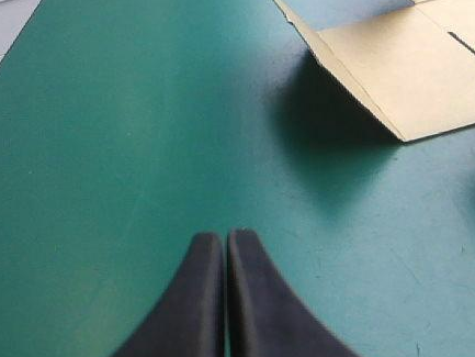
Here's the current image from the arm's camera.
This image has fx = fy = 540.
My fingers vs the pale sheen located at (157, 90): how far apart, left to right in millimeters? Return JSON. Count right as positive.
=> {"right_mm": -52}
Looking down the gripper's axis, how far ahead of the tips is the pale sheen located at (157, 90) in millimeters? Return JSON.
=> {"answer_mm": 362}
